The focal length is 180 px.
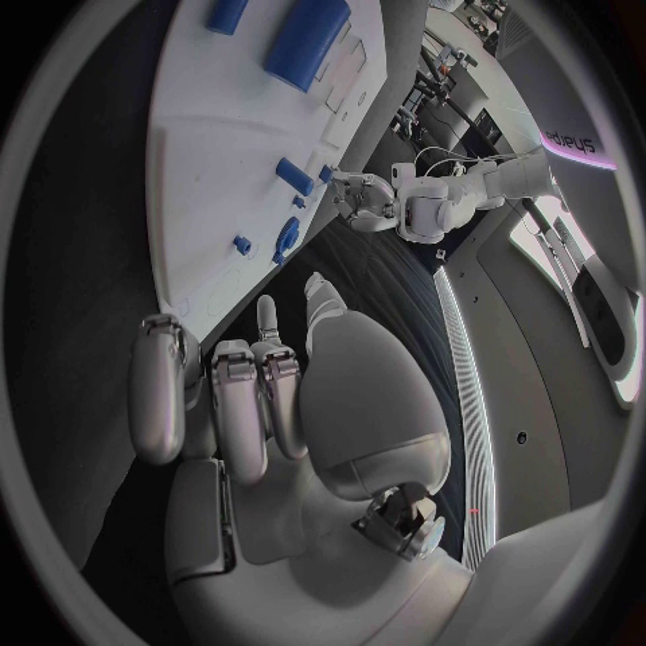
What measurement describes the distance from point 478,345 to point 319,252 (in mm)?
1647

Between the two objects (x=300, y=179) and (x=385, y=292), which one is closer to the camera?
(x=300, y=179)

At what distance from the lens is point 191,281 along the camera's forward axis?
124 millimetres

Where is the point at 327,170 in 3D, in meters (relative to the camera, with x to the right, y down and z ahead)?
(0.016, -0.209, 0.268)

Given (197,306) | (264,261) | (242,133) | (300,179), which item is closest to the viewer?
(242,133)

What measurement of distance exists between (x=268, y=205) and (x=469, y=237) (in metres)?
3.442

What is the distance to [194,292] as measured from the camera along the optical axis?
15.5 centimetres

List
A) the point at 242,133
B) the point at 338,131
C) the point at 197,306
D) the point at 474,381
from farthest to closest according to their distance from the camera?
the point at 474,381 → the point at 338,131 → the point at 197,306 → the point at 242,133

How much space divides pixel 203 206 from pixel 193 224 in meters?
0.012

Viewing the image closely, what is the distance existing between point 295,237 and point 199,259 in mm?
220

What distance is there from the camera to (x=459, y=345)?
153.4cm

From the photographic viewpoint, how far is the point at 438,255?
255.4 cm

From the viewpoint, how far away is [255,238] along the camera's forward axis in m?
0.195

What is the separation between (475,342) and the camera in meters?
1.389

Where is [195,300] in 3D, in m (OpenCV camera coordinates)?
(-0.129, -0.019, 0.165)

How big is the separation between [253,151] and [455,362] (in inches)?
78.21

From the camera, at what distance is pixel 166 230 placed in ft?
0.253

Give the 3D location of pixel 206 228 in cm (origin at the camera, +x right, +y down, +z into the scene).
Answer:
(-8.1, -5.5, 11.0)

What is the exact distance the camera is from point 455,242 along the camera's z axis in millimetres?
2398

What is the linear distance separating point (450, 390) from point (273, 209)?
1608 mm

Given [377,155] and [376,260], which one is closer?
[377,155]

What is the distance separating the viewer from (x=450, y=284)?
7.355ft

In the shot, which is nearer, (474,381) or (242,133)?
(242,133)
